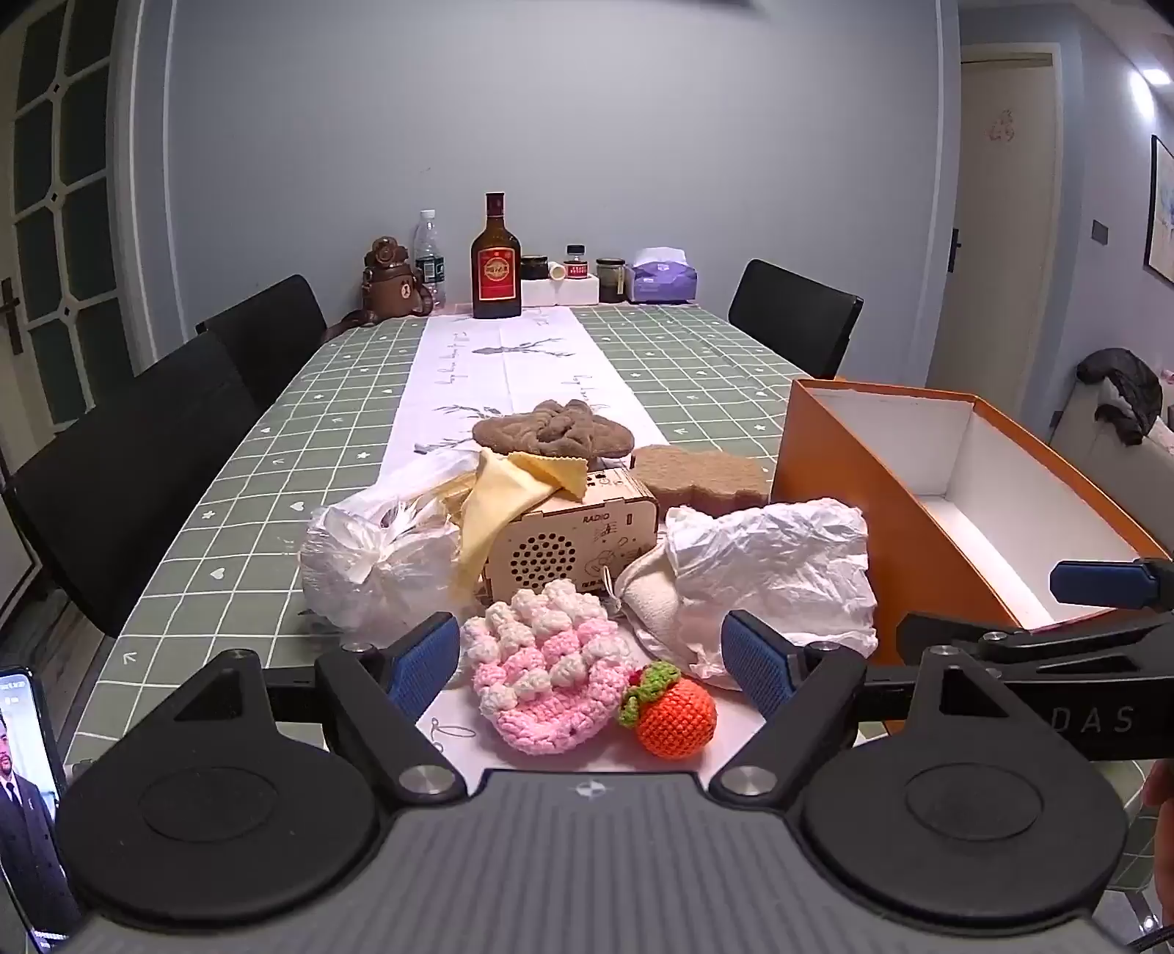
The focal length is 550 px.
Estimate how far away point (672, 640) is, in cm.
31.5
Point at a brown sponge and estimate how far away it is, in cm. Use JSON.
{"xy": [701, 478], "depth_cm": 45.0}
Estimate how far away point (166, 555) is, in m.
0.379
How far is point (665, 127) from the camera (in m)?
1.054
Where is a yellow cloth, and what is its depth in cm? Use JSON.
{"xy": [507, 489], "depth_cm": 32.6}
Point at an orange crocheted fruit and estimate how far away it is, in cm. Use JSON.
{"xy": [676, 716], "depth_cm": 24.3}
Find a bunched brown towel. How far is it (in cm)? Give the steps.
Location: (555, 434)
Opposite edges: (484, 417), (635, 443)
Size in the image = √((635 − 484)² + (443 − 417)²) = 153 px
Physical size ≈ 14.0 cm
Depth = focal length × physical size ÷ size in the image = 550 × 14.0 ÷ 153 = 50.3 cm
